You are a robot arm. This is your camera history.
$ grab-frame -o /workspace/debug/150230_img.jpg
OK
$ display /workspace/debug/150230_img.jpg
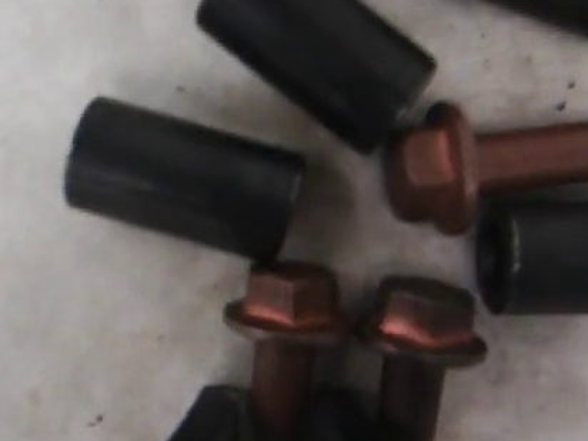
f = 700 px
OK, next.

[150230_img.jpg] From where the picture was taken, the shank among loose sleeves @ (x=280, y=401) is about 104 mm away.
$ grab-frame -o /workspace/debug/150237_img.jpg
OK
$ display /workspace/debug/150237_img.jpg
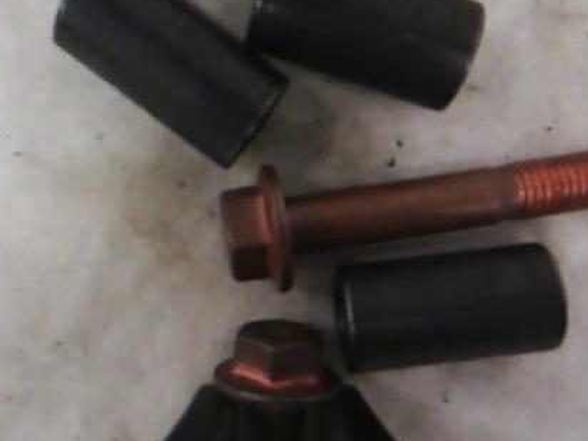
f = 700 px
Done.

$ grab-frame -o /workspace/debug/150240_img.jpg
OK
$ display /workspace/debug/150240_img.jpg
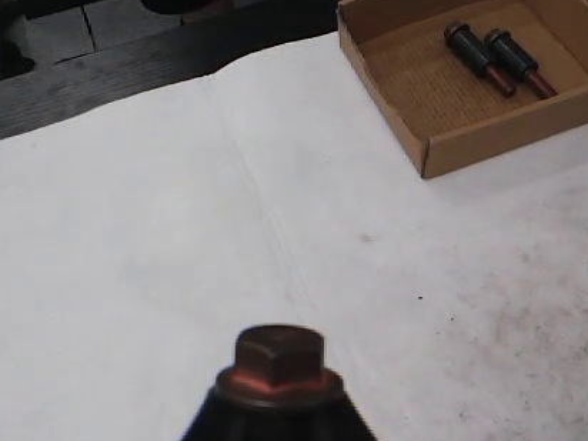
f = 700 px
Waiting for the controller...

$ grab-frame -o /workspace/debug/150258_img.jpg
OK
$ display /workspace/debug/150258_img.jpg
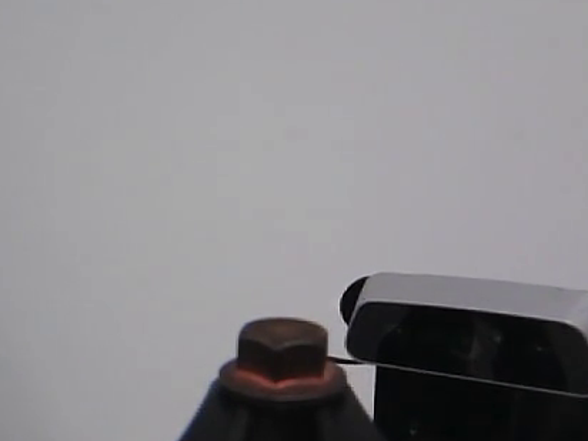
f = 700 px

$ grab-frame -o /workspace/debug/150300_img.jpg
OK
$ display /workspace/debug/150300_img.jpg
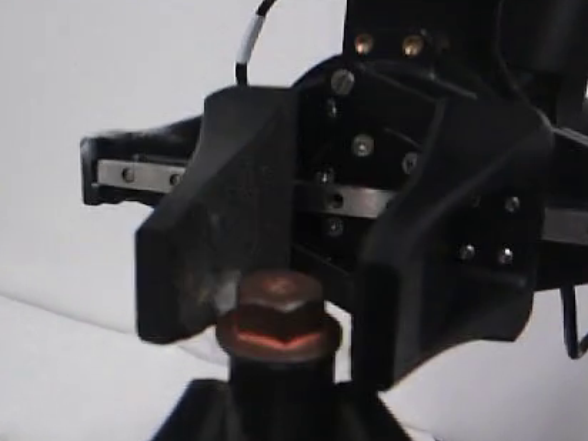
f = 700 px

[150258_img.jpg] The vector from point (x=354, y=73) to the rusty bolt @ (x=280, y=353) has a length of 530 mm.
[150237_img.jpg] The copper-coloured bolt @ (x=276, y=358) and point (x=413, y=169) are 41 mm apart.
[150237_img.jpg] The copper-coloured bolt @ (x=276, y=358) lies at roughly 107 mm from the camera.
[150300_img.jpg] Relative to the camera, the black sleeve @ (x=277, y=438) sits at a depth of 105 mm.
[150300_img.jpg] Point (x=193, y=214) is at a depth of 119 mm.
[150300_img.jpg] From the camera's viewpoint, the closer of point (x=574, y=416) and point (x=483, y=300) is point (x=483, y=300).
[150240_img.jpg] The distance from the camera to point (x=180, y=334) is 427 mm.
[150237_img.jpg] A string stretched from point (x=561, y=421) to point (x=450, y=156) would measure 51 mm.
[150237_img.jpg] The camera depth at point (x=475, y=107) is 122 mm.
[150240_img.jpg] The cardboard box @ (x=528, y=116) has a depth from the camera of 460 mm.
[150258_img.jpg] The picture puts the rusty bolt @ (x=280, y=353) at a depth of 106 mm.
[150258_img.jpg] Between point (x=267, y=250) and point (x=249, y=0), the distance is 221 mm.
